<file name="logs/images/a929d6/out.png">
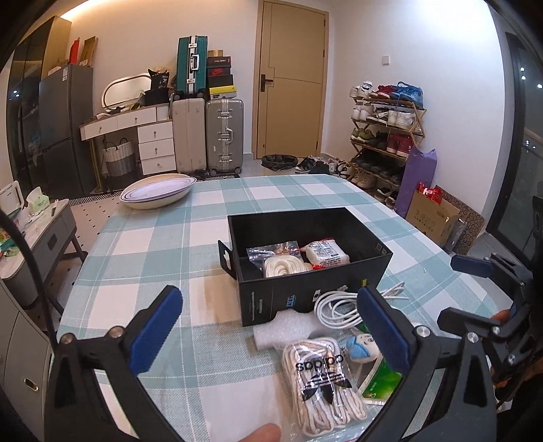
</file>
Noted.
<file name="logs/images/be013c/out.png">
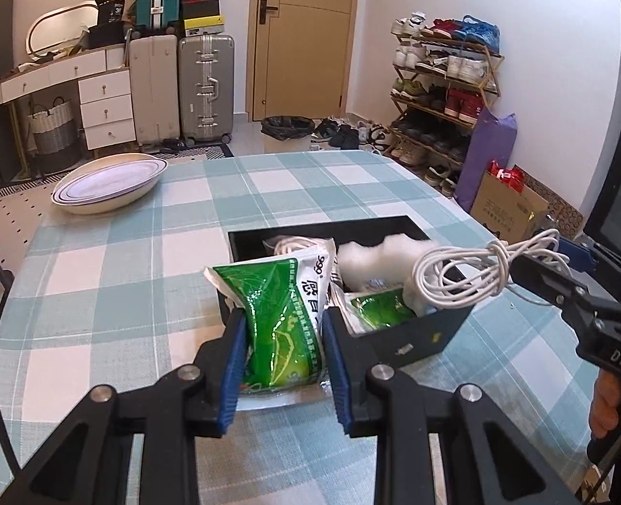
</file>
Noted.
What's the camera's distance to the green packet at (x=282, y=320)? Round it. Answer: 0.1 m, roughly.
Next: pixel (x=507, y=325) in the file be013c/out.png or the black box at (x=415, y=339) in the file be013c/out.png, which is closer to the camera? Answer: The black box at (x=415, y=339) in the file be013c/out.png is closest.
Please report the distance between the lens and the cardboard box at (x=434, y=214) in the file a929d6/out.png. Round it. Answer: Depth: 1.0 m.
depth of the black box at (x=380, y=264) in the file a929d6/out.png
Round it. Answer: Looks like 0.2 m.
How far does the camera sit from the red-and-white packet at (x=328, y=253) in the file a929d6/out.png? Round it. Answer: About 0.3 m.
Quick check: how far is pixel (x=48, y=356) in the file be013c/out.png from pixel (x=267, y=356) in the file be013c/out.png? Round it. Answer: roughly 0.2 m
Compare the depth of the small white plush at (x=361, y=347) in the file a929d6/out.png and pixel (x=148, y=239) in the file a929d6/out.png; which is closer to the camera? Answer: It looks like the small white plush at (x=361, y=347) in the file a929d6/out.png is nearer.
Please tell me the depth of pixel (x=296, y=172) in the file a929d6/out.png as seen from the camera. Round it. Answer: It's roughly 2.0 m from the lens.
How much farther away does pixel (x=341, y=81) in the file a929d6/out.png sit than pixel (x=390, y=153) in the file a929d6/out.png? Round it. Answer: 0.6 m more distance.
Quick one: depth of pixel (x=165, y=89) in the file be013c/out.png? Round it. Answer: That's 1.4 m.
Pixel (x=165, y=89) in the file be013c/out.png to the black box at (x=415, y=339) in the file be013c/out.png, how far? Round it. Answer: They're about 1.9 m apart.
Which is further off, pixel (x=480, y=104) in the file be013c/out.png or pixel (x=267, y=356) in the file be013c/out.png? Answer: Looks like pixel (x=480, y=104) in the file be013c/out.png.
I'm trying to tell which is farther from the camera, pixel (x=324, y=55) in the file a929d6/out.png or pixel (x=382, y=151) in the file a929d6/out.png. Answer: It would be pixel (x=324, y=55) in the file a929d6/out.png.
